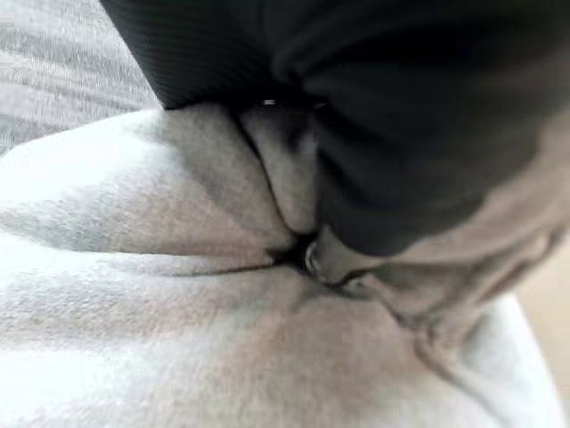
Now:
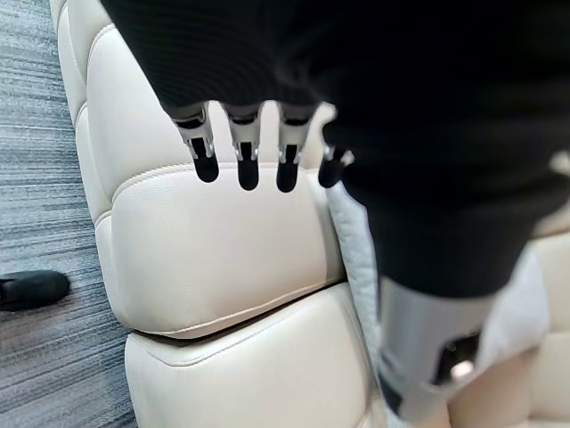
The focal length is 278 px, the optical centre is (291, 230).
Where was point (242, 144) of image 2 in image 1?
moved
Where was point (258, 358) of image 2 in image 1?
out of view
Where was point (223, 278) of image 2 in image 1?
out of view
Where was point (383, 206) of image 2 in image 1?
on the gripper
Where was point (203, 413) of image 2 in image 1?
out of view
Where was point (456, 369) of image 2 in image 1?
on the gripper
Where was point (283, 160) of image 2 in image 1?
moved
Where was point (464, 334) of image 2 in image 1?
on the gripper
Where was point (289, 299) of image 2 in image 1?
out of view
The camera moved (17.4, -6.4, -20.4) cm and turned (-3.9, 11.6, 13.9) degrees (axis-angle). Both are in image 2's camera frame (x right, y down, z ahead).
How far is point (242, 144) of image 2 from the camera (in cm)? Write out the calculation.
In image 1: it moved, so can't triangulate
Depth ≈ 15.3 cm
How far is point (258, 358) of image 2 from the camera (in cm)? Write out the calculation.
In image 1: out of view, so can't triangulate
Depth ≈ 34.4 cm
